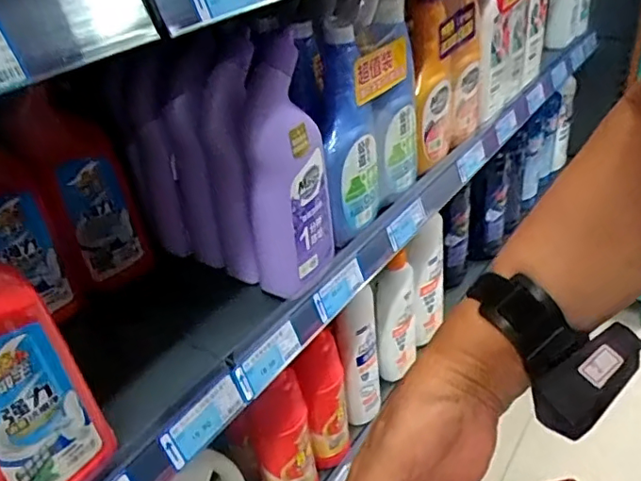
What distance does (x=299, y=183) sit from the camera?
529 mm

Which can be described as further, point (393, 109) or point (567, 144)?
point (567, 144)

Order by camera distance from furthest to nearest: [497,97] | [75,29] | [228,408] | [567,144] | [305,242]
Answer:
[567,144] > [497,97] > [305,242] > [228,408] > [75,29]

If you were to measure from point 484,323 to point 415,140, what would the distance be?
17.02 inches

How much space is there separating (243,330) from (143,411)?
0.392 feet

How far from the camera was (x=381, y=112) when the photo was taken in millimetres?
653

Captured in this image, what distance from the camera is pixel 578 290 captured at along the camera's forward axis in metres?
0.348

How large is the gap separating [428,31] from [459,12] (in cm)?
8.4

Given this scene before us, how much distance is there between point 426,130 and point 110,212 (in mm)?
420

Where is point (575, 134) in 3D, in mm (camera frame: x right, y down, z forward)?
(711, -296, 1580)

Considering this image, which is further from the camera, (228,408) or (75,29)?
(228,408)

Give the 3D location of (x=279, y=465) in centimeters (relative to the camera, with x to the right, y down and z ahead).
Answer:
(-4.9, 27.0, 68.0)

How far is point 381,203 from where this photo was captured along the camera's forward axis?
697 mm

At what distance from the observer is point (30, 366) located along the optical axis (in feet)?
1.170

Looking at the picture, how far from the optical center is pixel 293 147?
20.13 inches

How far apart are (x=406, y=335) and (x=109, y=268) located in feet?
1.532

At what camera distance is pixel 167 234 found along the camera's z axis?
0.641m

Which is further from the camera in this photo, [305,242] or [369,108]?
[369,108]

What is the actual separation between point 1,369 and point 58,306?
0.250m

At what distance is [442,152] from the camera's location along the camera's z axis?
0.819 m

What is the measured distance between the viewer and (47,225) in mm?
550

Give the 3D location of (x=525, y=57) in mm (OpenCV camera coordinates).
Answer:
(371, -332, 1026)

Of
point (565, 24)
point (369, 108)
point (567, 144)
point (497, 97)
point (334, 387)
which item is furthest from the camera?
point (567, 144)
